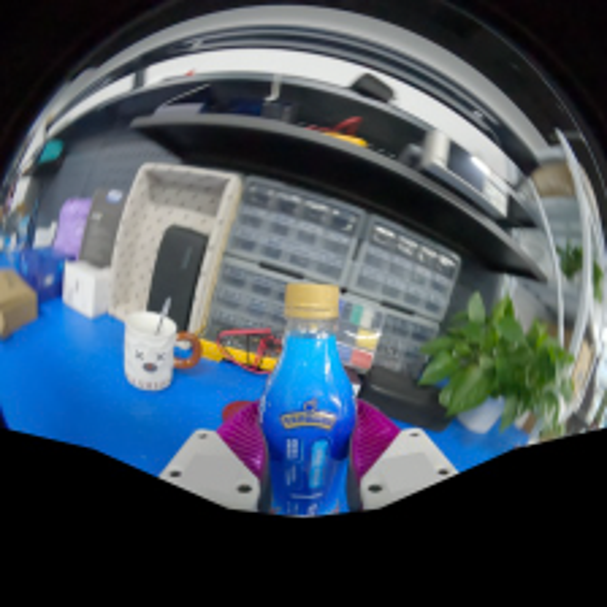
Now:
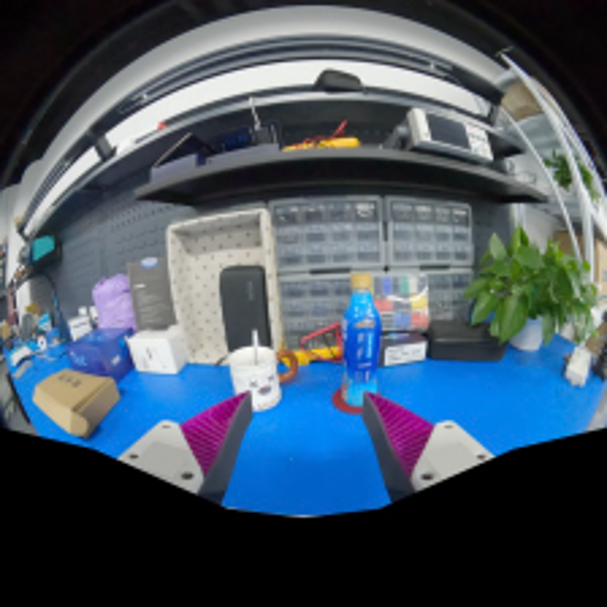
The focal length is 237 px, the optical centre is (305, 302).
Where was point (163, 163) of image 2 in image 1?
[171, 105]
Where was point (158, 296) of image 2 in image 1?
[107, 233]
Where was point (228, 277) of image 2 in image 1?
[172, 236]
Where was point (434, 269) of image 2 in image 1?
[397, 311]
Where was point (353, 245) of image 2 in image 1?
[316, 252]
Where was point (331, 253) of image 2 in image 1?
[290, 252]
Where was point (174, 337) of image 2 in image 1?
[103, 279]
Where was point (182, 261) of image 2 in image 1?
[142, 206]
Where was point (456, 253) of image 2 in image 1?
[428, 302]
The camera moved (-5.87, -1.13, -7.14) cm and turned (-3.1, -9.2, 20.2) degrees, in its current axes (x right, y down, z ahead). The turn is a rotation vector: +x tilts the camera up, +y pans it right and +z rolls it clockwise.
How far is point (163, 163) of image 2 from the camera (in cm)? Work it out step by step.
Same point in image 1: (171, 105)
Lens distortion: too large to triangulate
Depth by eye ≈ 46.0 cm
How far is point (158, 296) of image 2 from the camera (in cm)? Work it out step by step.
Same point in image 1: (107, 233)
Lens distortion: too large to triangulate
Depth by eye ≈ 55.3 cm
